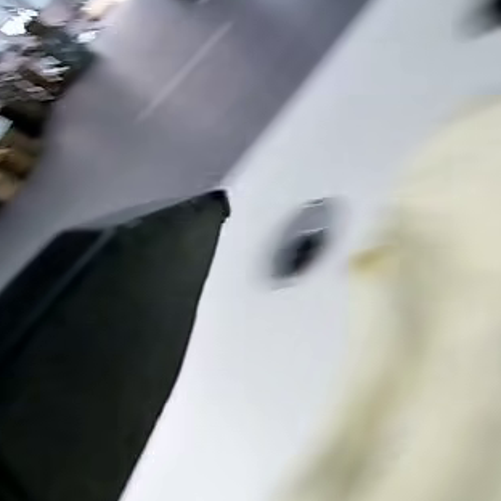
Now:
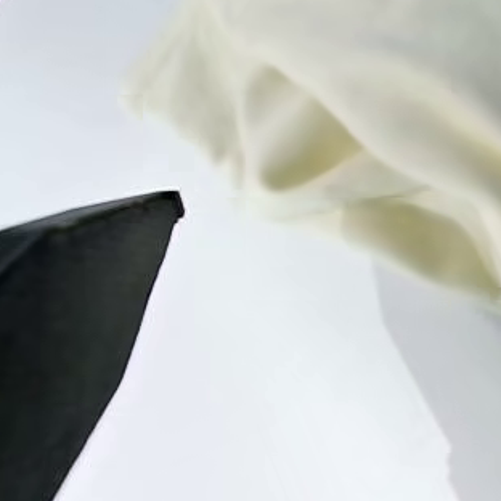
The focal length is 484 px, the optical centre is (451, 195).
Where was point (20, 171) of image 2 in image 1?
out of view
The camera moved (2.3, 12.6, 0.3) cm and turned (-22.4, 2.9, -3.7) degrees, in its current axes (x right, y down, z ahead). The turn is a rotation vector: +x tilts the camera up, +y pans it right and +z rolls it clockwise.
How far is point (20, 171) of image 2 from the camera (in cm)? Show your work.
Same point in image 1: out of view, so can't triangulate
Depth by eye ≈ 28.9 cm
